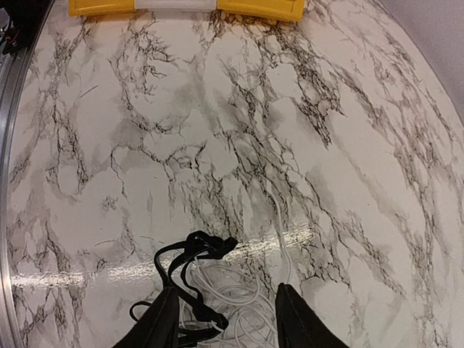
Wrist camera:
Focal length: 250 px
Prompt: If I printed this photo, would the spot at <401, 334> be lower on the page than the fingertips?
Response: Yes

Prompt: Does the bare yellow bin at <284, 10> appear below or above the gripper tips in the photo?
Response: Above

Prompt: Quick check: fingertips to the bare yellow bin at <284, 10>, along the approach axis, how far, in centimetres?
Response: 29.8 centimetres

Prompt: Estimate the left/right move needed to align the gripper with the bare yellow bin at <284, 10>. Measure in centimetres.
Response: Right: 8.2 centimetres

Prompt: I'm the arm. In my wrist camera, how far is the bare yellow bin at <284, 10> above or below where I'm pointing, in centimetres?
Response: Up: 16.2 centimetres

